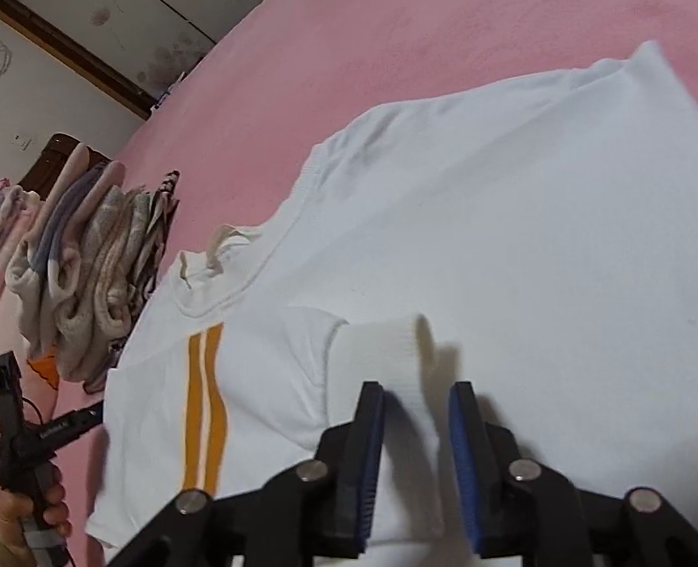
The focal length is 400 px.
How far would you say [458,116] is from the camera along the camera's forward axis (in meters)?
0.175

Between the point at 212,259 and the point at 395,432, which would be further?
the point at 212,259

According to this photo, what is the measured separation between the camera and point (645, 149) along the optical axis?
10.3cm

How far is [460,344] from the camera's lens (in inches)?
5.24

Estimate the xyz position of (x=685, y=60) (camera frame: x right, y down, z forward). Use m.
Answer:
(0.134, -0.096, 0.102)

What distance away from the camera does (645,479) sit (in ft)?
0.244

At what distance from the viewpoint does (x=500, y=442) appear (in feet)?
0.280

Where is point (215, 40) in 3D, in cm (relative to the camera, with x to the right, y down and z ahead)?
(-80.6, -133.9, 186.7)

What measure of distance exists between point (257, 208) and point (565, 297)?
0.795 feet

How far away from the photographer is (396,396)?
4.91 inches

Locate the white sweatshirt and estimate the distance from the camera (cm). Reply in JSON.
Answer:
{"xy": [544, 229], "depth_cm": 12.4}

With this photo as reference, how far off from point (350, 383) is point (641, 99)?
0.153 m

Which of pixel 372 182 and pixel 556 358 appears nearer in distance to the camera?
pixel 556 358

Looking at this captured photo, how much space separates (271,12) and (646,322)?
1043 mm

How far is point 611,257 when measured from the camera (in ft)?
0.340

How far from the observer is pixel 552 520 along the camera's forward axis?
5.6 cm

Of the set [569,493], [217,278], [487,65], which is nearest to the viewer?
[569,493]

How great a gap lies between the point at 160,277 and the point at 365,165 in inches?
13.27
